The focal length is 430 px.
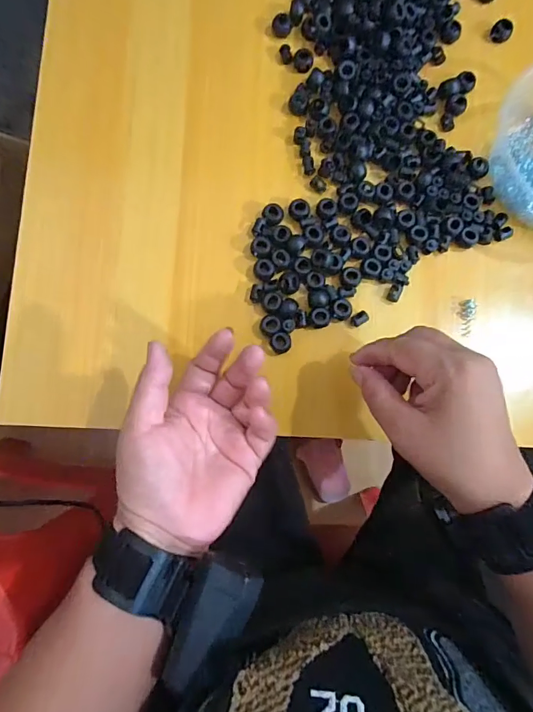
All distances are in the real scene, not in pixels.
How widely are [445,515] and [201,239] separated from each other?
0.274 meters

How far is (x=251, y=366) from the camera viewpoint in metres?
0.275

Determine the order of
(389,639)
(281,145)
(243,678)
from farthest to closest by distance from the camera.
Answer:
(281,145) > (389,639) > (243,678)

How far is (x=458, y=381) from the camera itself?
0.779 ft

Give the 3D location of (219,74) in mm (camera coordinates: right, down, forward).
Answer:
(-42, -251, 382)

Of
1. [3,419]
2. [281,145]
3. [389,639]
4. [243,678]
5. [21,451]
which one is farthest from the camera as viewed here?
[21,451]

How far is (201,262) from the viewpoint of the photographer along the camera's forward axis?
35.6 cm

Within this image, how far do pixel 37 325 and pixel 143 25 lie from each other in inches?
11.34

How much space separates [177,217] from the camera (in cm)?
36.0

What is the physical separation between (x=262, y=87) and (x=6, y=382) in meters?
0.332

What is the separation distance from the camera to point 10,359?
337 millimetres

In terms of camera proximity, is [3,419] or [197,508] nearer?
[197,508]

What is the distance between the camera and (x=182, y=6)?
0.392 meters

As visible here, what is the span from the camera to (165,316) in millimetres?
348

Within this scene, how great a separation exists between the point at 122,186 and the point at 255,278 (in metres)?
0.139

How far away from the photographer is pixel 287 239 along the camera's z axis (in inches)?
13.71

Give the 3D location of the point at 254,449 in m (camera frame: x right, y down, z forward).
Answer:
(-0.008, 0.063, 0.289)

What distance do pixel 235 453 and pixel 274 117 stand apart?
291 millimetres

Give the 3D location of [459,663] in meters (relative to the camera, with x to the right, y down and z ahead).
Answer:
(0.119, 0.189, 0.263)

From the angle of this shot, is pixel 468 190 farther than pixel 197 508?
Yes

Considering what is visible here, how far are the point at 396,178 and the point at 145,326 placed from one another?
0.245 metres

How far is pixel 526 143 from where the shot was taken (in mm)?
370

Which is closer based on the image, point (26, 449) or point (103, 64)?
point (103, 64)
